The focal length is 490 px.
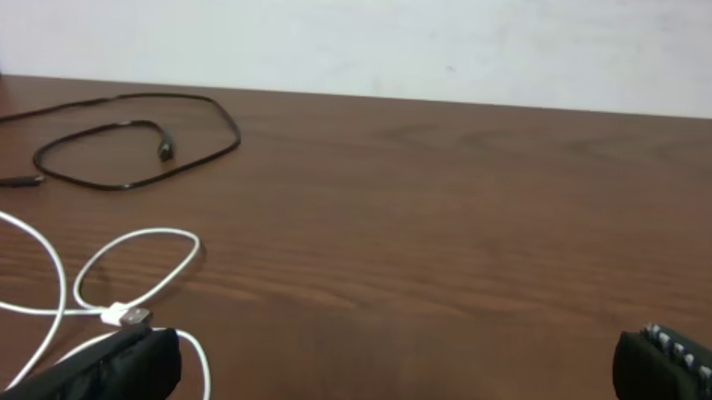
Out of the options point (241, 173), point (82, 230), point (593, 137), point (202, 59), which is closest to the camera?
point (82, 230)

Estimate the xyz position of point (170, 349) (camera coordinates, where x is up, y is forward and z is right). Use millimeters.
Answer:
(-28, 96, -34)

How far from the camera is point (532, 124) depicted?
54.7 centimetres

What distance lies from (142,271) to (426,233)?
0.683ft

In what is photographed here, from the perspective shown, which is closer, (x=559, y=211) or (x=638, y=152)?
(x=559, y=211)

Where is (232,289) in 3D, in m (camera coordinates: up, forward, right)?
(-0.060, 0.339, -0.082)

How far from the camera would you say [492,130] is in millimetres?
537

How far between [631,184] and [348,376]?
333 millimetres

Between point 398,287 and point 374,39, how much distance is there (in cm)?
34.2

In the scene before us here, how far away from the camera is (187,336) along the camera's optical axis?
0.31 metres

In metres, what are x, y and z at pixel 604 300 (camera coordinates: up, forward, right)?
(-0.069, 0.324, 0.171)

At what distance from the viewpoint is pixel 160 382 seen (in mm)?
92

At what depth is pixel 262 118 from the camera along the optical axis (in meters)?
0.56

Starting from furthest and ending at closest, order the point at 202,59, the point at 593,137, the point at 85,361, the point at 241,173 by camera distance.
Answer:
the point at 202,59, the point at 593,137, the point at 241,173, the point at 85,361

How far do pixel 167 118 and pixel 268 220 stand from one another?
0.776 ft

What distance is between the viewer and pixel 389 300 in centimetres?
33.0

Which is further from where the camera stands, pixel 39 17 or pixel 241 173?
pixel 39 17

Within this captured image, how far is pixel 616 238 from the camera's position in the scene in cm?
37.9

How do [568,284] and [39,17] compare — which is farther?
[39,17]

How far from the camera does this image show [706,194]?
42.9 cm

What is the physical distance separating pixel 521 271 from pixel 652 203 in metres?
0.17

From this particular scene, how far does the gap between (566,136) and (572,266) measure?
222 mm

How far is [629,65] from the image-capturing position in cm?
54.2
